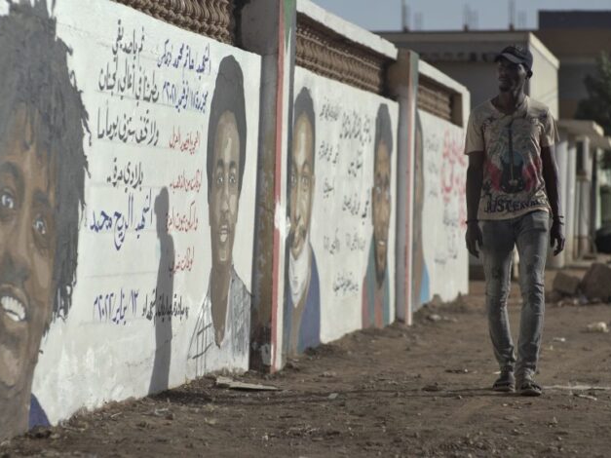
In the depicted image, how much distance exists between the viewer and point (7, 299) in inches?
198

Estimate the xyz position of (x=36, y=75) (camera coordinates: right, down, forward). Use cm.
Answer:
(-110, -62, 525)

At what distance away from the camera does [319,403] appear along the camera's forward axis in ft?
22.6

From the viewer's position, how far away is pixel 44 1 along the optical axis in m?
5.31

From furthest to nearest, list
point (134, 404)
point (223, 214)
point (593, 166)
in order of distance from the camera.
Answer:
point (593, 166)
point (223, 214)
point (134, 404)

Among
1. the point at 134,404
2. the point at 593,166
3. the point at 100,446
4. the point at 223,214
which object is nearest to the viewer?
the point at 100,446

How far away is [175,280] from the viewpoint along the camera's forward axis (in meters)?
6.97

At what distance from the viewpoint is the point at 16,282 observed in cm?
510

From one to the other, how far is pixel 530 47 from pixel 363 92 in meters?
17.9

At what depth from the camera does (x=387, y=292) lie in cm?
1207

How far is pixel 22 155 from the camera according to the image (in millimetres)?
5138

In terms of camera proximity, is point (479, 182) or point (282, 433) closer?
point (282, 433)

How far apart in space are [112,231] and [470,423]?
1941 millimetres

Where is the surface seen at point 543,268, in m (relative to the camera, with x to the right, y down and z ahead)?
(1.31, 0.22, 7.13)

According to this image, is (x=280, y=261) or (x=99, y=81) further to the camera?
(x=280, y=261)

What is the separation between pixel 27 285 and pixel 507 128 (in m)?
3.08

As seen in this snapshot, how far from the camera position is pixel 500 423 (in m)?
6.20

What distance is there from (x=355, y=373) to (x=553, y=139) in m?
2.22

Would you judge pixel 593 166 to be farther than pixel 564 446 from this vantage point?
Yes

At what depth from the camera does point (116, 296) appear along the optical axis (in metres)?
6.15

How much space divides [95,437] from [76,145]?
1270 millimetres

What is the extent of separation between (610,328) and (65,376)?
809 cm

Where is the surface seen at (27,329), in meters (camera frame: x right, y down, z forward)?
(-1.12, 0.41, 5.21)
